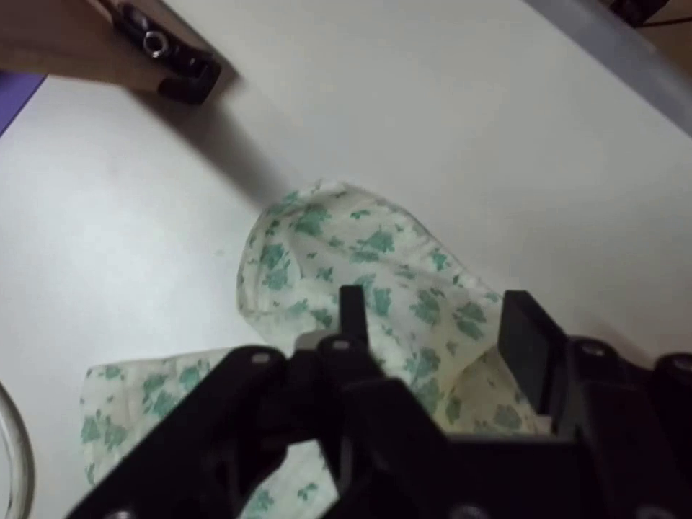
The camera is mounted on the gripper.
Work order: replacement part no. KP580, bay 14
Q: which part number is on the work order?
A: KP580
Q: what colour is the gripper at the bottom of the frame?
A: black
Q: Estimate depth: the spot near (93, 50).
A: Approx. 0.242 m
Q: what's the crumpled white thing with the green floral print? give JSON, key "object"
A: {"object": "cloth"}
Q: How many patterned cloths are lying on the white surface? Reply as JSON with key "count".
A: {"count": 1}
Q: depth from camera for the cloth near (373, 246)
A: Approx. 0.296 m
